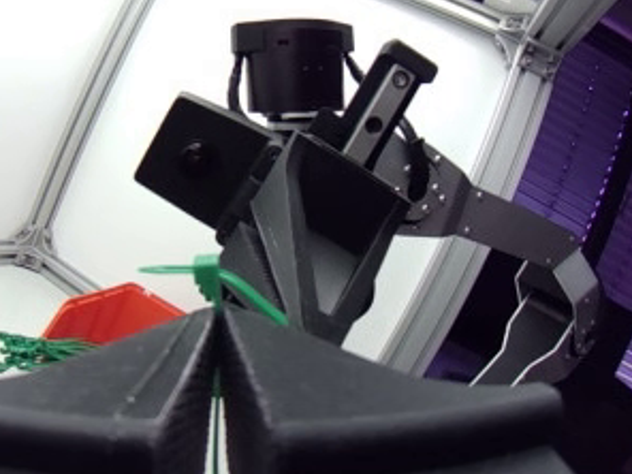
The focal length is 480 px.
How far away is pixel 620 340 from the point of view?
4.901 ft

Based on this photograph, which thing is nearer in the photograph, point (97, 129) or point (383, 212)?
point (383, 212)

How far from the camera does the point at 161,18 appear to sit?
0.84 m

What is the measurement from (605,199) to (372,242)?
8.921 feet

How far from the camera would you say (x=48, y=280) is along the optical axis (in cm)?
84.6

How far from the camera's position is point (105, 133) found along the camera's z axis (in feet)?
2.84

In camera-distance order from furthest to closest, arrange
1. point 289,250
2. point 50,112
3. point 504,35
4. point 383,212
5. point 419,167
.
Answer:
point 50,112 → point 504,35 → point 419,167 → point 383,212 → point 289,250

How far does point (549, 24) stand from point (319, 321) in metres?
0.69

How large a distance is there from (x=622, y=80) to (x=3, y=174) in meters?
2.99

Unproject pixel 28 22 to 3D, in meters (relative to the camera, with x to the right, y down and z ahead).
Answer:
(-0.458, -0.348, 0.629)

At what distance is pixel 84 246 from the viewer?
2.883 ft

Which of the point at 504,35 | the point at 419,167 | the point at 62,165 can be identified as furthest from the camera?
the point at 62,165

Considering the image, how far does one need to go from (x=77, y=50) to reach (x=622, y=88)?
2804 millimetres

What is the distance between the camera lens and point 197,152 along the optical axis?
0.20 metres

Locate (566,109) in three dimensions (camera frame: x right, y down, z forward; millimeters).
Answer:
(1440, -652, 2401)

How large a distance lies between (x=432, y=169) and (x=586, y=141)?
2.61 m

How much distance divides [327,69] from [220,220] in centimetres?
10.5

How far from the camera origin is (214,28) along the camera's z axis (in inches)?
32.59

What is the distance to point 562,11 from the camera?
563 millimetres

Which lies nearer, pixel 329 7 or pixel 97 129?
pixel 329 7

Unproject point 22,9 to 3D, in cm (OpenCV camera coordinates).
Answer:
(-45.5, -36.0, 60.1)

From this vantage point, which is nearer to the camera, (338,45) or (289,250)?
(289,250)

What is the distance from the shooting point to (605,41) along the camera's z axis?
2342mm
